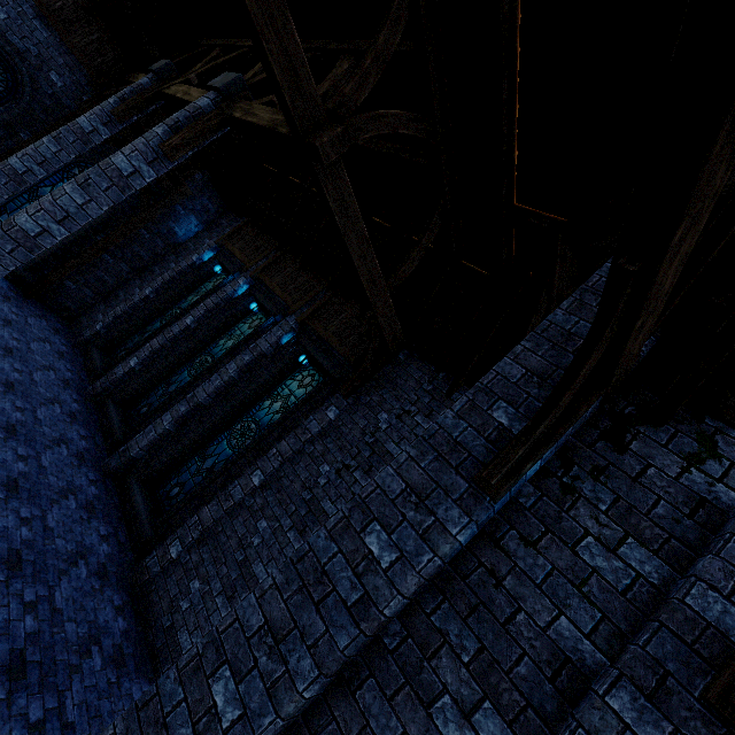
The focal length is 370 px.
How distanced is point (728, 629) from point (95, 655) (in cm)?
735

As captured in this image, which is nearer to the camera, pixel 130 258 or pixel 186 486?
pixel 186 486

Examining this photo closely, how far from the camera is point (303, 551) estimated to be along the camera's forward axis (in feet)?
9.92

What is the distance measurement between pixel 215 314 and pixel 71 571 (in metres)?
7.17

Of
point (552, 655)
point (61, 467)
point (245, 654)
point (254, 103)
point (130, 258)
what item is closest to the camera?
point (552, 655)

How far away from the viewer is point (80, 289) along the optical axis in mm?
12836

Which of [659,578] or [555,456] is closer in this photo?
[659,578]

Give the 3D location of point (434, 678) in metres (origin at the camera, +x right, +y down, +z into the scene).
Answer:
(0.47, 2.17, 2.57)

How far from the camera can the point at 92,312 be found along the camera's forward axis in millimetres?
13062

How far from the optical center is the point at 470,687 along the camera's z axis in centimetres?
249

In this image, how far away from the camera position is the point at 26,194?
11047mm

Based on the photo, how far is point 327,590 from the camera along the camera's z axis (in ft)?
9.21

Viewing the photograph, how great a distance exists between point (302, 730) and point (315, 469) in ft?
14.9

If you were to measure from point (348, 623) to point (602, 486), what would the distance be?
2203mm

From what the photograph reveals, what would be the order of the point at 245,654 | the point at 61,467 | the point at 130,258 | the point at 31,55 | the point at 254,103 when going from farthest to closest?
the point at 130,258
the point at 31,55
the point at 61,467
the point at 254,103
the point at 245,654

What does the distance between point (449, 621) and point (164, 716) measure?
7.15ft

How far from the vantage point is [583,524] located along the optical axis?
280 centimetres

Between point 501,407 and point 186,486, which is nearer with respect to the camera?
point 501,407

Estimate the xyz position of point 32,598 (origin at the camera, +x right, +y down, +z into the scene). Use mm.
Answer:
(-4718, 3262, 5180)

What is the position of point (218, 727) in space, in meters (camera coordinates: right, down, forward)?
(-1.03, 2.49, 2.54)

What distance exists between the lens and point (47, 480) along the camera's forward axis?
6.99 m

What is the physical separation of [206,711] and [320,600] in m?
1.06

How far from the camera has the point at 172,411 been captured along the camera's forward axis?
9.01m
